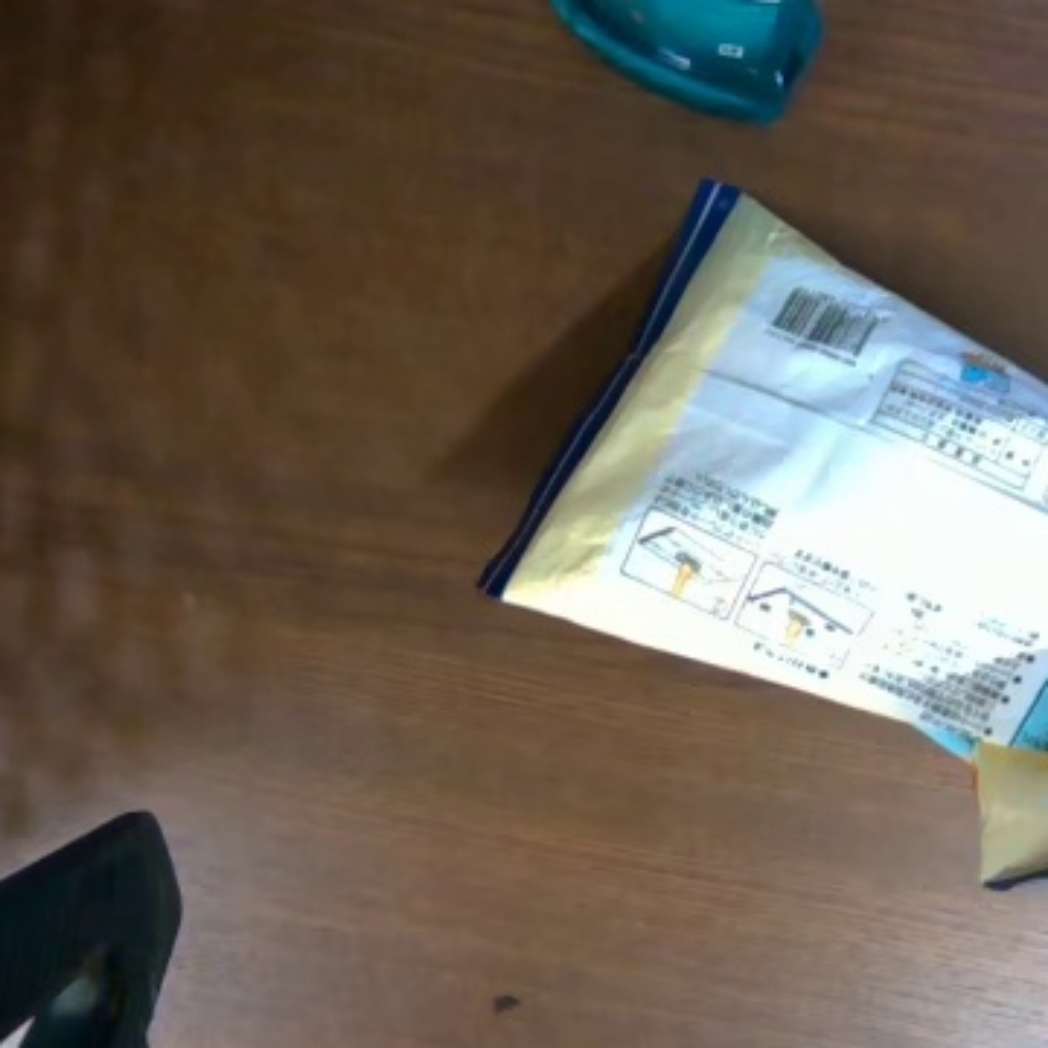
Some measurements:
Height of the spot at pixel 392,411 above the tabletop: 0.000 metres
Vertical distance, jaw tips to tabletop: 0.197 metres
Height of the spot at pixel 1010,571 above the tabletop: 0.054 metres
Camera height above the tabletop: 0.289 metres
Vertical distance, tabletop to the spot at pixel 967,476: 0.053 metres
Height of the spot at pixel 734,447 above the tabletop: 0.047 metres
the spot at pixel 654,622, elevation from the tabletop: 0.042 metres
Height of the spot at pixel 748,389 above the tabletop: 0.044 metres
